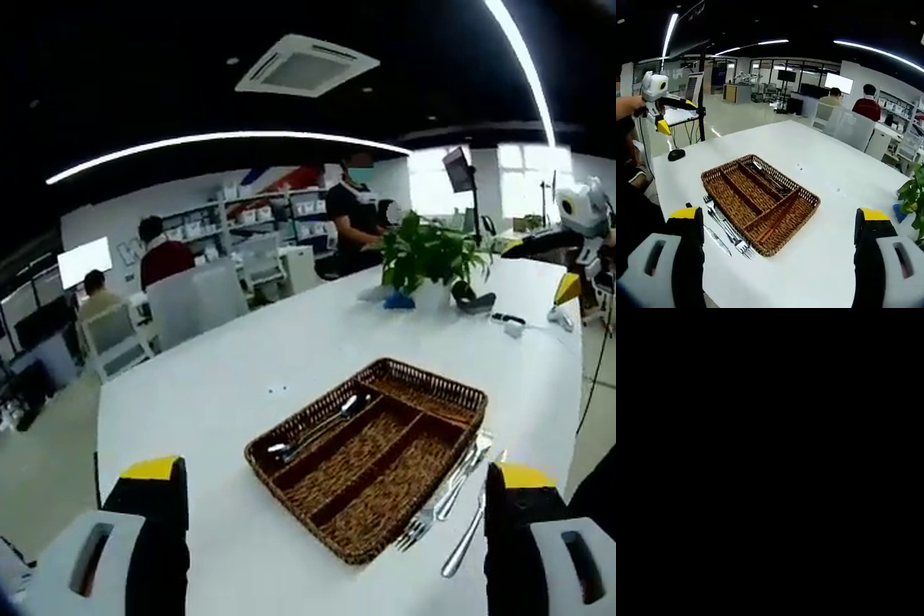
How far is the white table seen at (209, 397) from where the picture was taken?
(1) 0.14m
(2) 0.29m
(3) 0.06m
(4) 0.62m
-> (4) 0.62m
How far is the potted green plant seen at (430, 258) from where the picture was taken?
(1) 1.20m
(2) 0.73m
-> (2) 0.73m
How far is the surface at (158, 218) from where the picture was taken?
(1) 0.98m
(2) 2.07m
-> (2) 2.07m
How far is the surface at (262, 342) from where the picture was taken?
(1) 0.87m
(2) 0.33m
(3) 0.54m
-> (1) 0.87m
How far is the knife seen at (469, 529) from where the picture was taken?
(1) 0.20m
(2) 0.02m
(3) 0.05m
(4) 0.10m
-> (1) 0.20m
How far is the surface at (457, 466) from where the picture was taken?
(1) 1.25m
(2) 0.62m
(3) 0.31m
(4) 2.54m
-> (3) 0.31m
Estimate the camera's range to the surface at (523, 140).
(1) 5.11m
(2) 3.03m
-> (2) 3.03m
